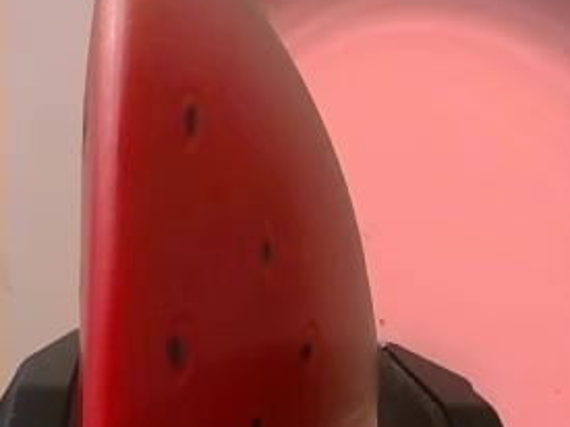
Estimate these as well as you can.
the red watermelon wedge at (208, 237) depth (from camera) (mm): 91
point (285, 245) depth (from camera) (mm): 104
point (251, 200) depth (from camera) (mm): 98
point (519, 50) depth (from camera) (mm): 186
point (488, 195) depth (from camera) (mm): 191
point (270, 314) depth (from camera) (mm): 101
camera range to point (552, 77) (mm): 183
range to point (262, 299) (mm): 100
